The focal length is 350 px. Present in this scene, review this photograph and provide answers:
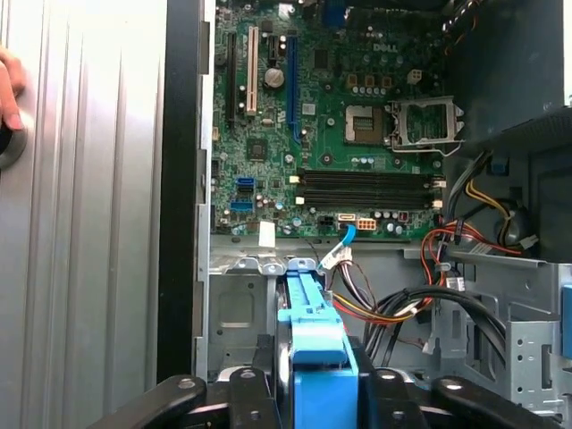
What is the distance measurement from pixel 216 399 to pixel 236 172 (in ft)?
0.915

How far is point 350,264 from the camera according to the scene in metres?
0.357

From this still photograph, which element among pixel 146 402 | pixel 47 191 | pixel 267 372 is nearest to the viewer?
pixel 146 402

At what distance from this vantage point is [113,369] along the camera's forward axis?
1.174 feet

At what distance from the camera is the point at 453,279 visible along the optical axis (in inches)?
13.45

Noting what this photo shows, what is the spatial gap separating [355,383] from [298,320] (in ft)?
0.112

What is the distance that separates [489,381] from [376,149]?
0.770 ft

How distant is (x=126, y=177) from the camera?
36.6 cm

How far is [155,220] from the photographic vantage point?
36.7 cm

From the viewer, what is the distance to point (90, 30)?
367 millimetres

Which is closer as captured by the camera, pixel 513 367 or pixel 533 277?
pixel 513 367

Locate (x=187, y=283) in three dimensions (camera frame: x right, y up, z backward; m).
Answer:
(-0.054, -0.036, -0.195)

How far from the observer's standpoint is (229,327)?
0.366 meters

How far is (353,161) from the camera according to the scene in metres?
0.368

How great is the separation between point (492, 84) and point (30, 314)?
1.611 ft

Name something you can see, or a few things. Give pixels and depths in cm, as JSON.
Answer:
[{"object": "motherboard", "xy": [331, 117], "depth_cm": 36.7}]

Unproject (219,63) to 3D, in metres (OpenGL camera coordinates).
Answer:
(-0.067, 0.156, -0.353)

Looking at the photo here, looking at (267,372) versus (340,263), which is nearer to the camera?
(267,372)
